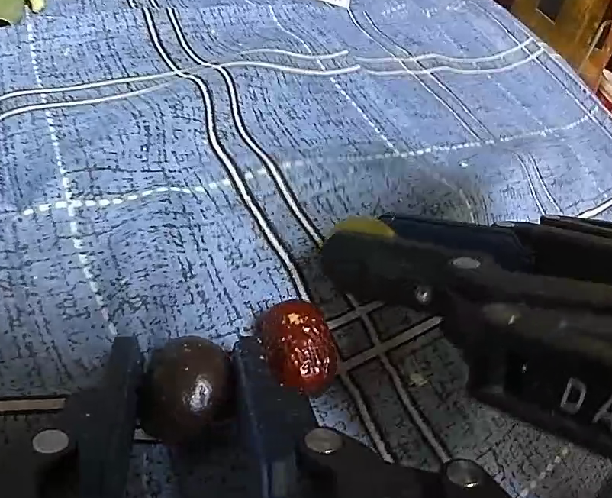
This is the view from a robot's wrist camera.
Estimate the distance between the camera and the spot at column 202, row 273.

15.3 cm

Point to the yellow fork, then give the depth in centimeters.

The camera can't see the yellow fork from here.

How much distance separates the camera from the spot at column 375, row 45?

30.5 cm

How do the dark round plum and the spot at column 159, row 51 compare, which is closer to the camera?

The dark round plum

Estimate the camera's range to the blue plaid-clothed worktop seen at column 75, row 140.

17.0 cm

